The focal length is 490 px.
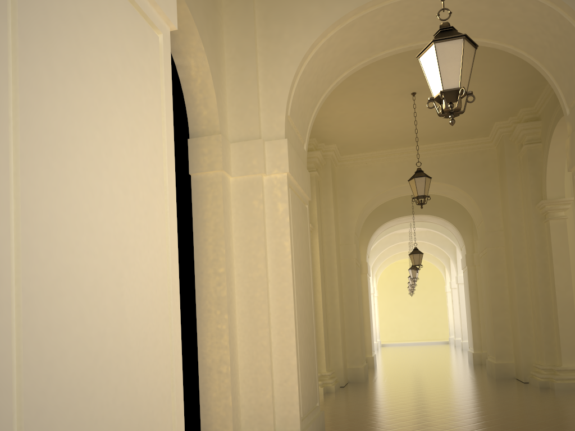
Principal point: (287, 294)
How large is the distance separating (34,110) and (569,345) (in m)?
11.8

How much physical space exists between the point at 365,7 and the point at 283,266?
334 cm

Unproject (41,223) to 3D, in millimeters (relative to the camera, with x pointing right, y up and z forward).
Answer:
(-926, 264, 1848)

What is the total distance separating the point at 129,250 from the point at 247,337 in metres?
3.62

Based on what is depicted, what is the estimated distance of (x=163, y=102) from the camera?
2.93 metres

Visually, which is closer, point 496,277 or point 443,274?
point 496,277

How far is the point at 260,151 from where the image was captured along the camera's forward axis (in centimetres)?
603

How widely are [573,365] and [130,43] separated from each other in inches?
449

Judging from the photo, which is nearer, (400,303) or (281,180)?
(281,180)

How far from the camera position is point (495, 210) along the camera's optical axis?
44.3ft

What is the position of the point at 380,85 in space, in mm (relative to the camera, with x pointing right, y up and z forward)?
(1947, 4340, 10238)

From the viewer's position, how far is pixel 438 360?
20515mm

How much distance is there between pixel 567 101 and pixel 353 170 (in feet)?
27.2

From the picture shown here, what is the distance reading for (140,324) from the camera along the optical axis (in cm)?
249

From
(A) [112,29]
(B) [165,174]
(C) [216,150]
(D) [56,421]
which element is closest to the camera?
(D) [56,421]

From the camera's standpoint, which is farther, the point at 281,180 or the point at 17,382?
the point at 281,180

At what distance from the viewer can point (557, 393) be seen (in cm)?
1029

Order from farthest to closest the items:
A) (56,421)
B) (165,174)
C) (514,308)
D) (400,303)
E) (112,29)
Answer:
(400,303)
(514,308)
(165,174)
(112,29)
(56,421)

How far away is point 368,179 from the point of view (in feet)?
47.1

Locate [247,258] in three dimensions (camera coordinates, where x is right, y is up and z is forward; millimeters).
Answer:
(-485, 435, 6027)

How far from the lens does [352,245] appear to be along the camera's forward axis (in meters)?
14.3

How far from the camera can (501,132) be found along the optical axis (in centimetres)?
1256

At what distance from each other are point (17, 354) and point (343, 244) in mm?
13073
